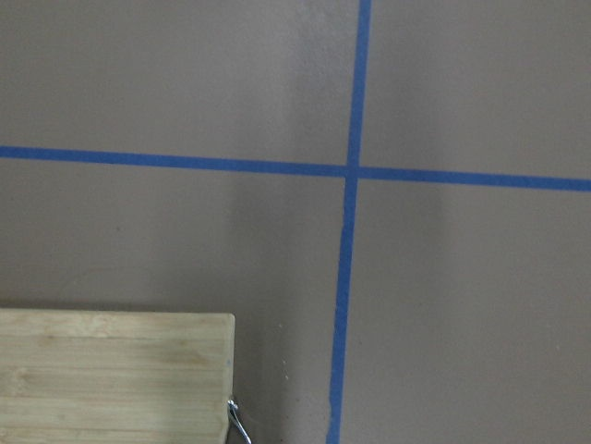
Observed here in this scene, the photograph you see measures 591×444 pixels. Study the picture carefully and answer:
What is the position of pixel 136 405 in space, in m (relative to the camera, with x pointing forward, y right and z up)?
(0.319, -0.119, -0.138)

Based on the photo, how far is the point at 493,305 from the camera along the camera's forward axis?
337 millimetres

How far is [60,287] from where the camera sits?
1.145 ft

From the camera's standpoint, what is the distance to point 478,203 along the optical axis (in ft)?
1.134

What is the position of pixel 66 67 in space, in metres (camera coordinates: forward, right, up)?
(0.369, -0.199, 0.133)

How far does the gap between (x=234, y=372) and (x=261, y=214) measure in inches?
5.02

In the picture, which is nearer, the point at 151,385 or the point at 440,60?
the point at 151,385

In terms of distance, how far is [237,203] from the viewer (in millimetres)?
352

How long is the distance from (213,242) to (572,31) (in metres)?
0.350

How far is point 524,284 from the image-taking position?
338 mm

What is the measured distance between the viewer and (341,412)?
332 millimetres

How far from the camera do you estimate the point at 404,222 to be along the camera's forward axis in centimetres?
34.6

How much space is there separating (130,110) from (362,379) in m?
0.293

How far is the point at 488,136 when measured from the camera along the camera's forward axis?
0.351m

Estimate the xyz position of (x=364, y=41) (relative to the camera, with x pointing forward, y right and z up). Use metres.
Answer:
(0.363, 0.058, 0.153)

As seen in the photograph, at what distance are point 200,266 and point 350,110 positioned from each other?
179 mm

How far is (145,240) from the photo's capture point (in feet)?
1.151

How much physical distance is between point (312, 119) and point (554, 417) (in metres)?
0.302

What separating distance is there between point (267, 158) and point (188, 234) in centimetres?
9.0
